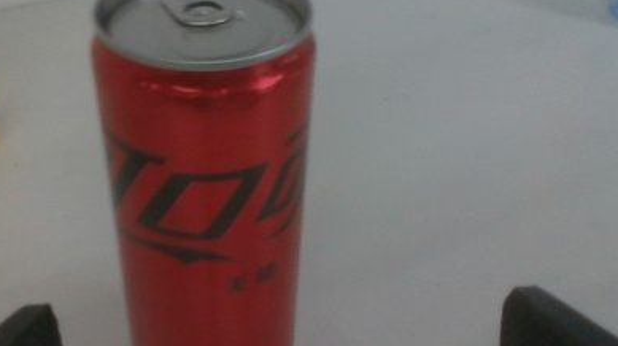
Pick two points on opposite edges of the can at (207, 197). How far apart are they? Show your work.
Real span: about 5.4 cm
Edge pixels: (112, 197), (302, 197)
Apparent span = 302 - 112 = 190 px
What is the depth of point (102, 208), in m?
0.347
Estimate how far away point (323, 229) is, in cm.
33.6
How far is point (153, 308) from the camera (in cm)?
21.5
